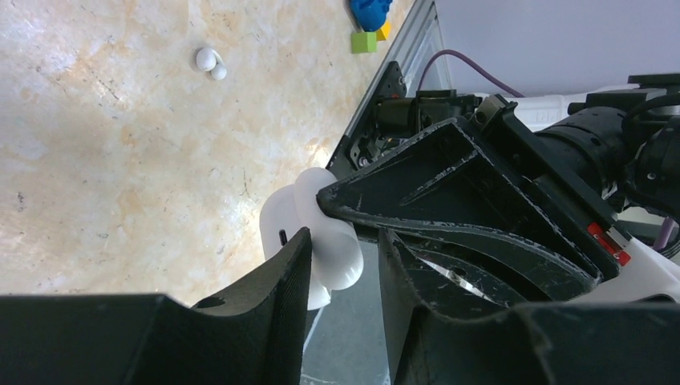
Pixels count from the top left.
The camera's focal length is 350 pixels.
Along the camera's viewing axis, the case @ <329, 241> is 15.0 cm out.
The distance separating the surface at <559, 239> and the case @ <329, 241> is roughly 10.1 cm.
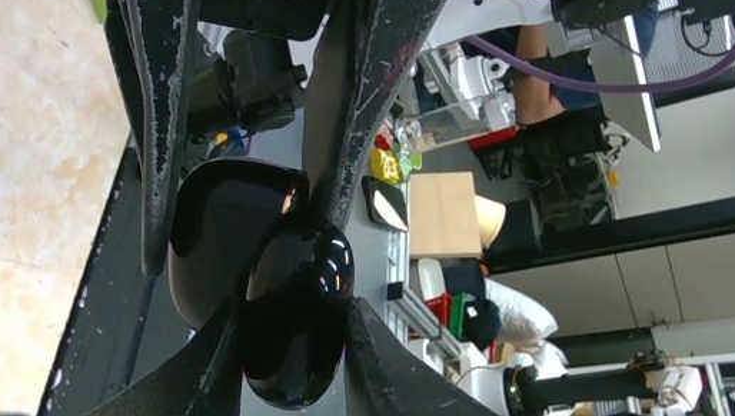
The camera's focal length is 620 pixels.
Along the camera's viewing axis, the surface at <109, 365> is 44.2 cm out.
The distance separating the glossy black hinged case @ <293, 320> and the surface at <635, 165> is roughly 564.2 cm.
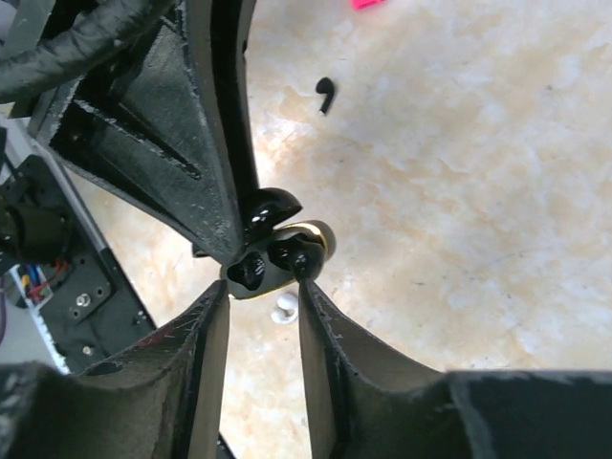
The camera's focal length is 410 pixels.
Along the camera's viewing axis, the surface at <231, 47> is 16.1 cm out.
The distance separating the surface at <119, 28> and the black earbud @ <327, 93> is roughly 29.9 cm.
